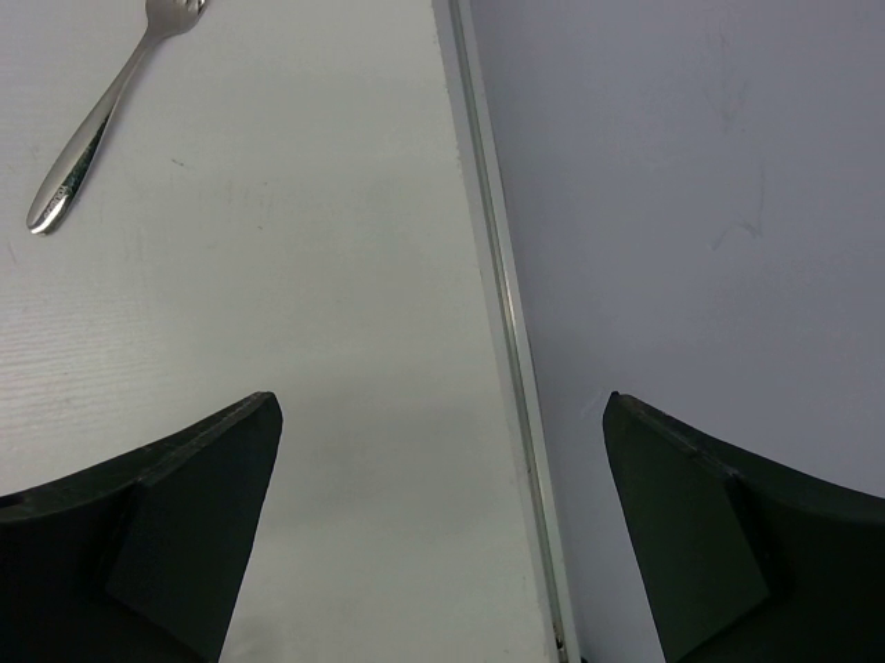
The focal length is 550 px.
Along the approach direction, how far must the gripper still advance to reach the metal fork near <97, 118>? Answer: 18.6 cm.
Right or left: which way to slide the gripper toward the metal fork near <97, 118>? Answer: Left.
